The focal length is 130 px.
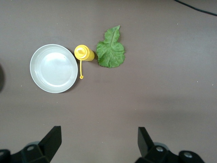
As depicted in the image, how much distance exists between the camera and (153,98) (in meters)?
0.56

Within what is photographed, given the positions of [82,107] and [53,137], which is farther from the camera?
[82,107]

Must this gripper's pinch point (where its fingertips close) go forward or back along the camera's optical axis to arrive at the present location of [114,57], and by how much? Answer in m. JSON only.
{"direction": "forward", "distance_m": 0.371}

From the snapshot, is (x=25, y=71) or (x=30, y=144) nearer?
(x=30, y=144)

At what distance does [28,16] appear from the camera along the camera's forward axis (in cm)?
53.2

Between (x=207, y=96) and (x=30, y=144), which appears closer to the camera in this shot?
(x=30, y=144)

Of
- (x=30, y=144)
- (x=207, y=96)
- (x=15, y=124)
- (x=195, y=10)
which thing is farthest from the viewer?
(x=15, y=124)

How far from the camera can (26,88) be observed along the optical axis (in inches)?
22.57

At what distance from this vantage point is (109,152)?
0.60 metres

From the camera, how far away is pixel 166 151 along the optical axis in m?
0.10

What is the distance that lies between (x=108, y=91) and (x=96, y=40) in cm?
21.6

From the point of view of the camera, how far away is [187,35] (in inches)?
20.64

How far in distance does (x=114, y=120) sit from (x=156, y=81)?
24.6 centimetres

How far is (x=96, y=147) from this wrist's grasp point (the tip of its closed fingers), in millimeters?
500

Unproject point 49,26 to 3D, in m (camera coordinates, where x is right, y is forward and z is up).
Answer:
(-0.247, 0.535, 0.228)

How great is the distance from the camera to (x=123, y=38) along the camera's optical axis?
53.4 cm

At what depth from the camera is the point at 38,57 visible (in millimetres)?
537

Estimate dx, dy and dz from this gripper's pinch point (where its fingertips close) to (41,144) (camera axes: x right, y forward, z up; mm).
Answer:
(-48, -50, 6)

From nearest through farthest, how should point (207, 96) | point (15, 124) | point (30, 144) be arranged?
point (30, 144), point (207, 96), point (15, 124)

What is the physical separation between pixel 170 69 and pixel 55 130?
0.52 m

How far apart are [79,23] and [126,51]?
0.741 feet

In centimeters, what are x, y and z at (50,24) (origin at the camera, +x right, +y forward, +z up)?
(-24.2, 53.4, 23.7)

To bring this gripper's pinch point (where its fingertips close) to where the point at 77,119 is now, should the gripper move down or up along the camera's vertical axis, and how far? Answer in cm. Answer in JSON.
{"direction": "down", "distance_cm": 10.7}

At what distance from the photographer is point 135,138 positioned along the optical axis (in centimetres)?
58.9

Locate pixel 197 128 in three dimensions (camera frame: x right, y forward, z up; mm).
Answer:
(389, 573, -203)

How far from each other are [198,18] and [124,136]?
57.5cm

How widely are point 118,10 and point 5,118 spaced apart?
2.244 feet
